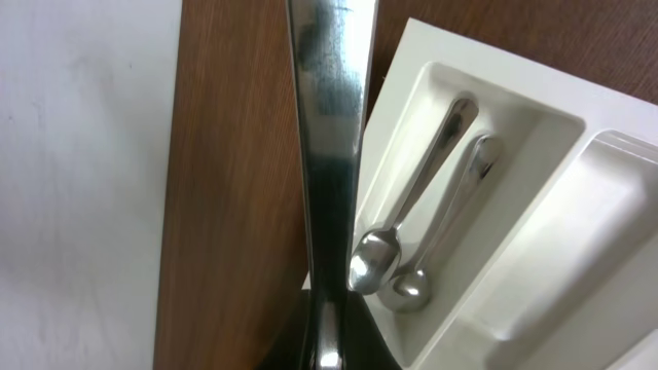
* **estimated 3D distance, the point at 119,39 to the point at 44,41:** 0.05 m
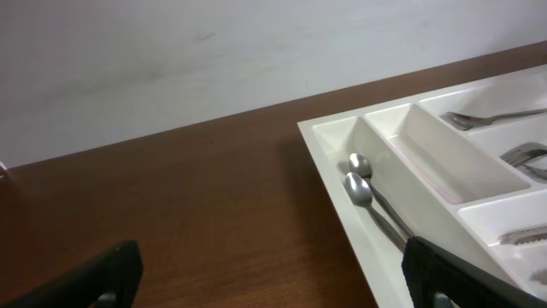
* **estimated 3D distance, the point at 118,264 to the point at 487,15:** 0.78 m
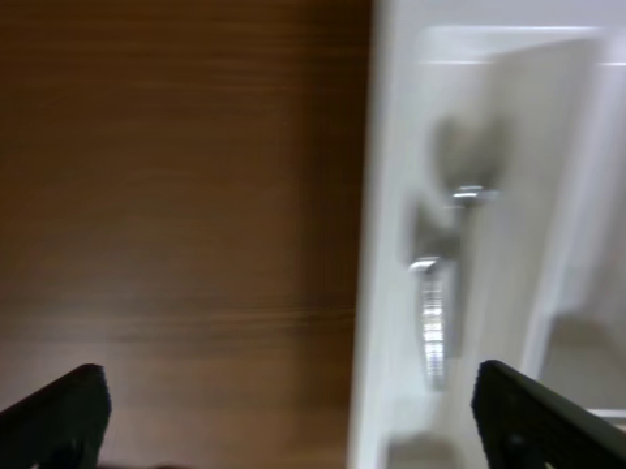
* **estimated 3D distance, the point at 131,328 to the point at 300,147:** 0.17 m
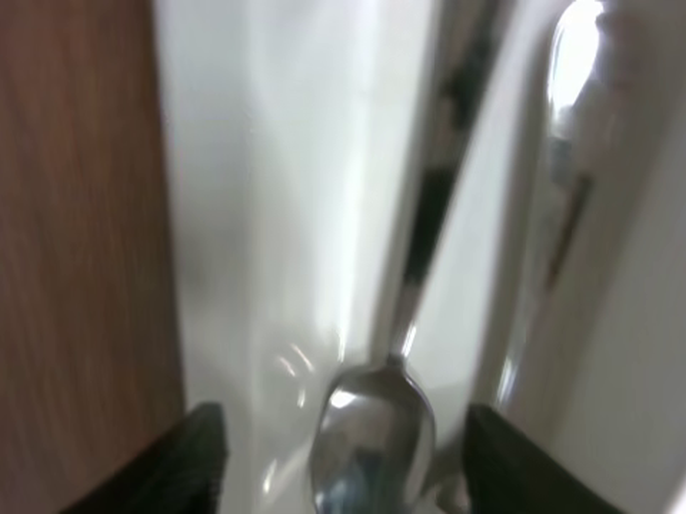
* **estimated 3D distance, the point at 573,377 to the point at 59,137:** 0.19 m
